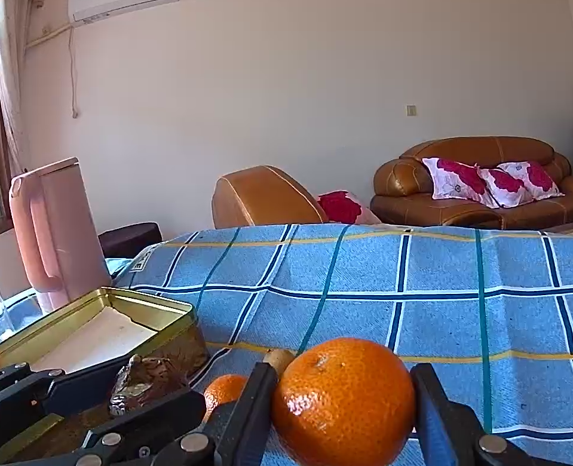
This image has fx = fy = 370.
Locate the tin and estimate the distance from the camera (metres).
=> <92, 310>, 0.4 m
What is the distance between the camera and point <392, 123> (metres)? No need to be exact.
=> 2.7 m
Say how much deeper point <122, 96> sits than the small orange at <224, 391>. [metres] No need to be exact.
=> 2.1 m
Any pink kettle in view? Return a boolean.
=> true
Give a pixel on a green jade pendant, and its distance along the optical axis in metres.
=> green jade pendant not found
